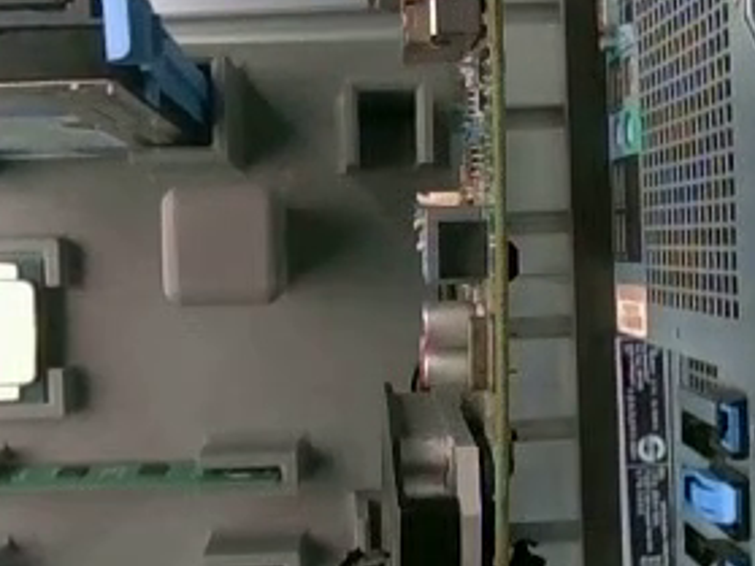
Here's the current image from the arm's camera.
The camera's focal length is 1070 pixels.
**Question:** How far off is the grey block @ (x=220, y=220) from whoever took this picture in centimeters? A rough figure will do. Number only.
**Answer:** 26

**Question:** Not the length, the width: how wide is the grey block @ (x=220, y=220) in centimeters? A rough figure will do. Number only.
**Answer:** 3

